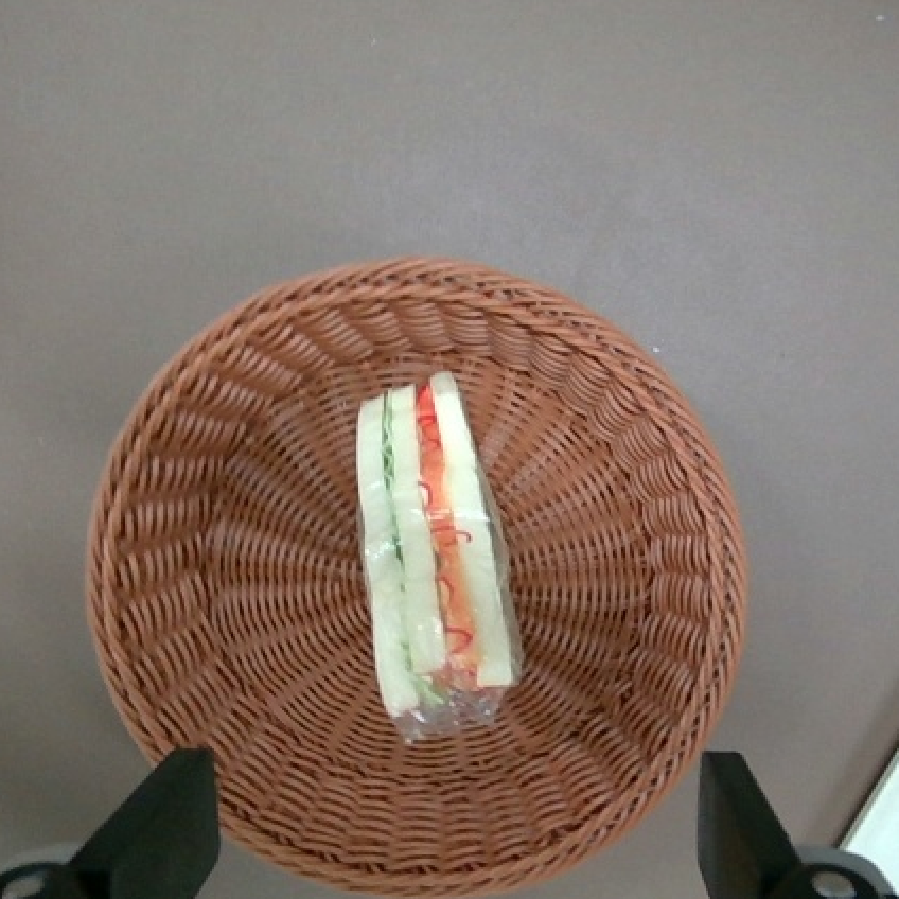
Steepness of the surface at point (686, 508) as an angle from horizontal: 67 deg
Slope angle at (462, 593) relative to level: 44 deg
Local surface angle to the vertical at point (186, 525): 29 deg
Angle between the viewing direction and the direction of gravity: 7 deg
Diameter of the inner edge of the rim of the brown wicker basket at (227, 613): 27.3cm
